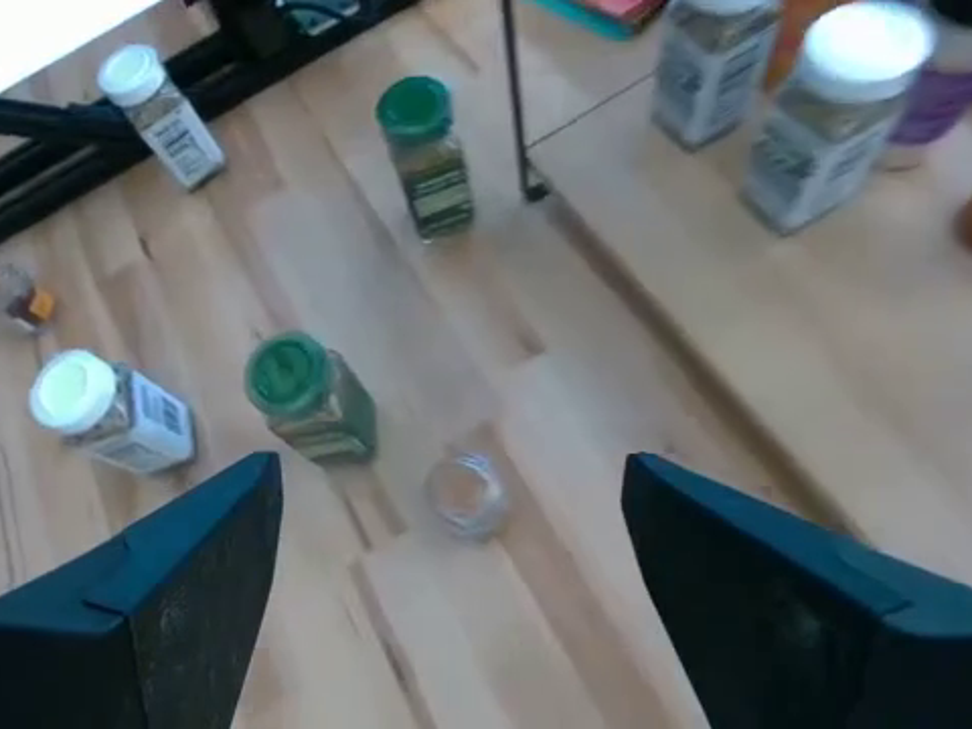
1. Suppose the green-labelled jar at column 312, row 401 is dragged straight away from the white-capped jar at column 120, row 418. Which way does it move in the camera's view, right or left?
Right.
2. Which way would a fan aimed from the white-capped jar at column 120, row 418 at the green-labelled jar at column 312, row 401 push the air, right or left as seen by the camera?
Right.
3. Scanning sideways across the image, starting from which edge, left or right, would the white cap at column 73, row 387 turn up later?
Right.
